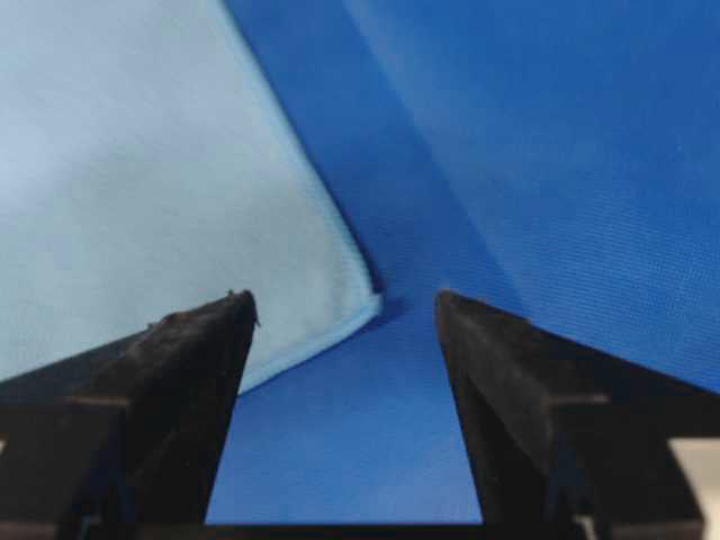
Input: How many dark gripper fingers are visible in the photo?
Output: Two dark gripper fingers are visible.
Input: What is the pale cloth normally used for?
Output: A cloth of this kind is normally used for wiping or drying things.
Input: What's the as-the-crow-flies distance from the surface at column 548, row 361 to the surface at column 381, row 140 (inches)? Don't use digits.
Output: seven inches
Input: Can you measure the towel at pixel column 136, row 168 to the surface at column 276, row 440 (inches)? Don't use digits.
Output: four inches
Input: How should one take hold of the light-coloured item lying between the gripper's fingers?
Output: It should be pinched gently at its corner and lifted slowly, as it is soft and flexible.
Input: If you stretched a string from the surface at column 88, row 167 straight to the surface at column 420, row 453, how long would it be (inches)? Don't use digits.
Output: six inches
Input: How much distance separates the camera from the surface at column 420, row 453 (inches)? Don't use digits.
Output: nine inches
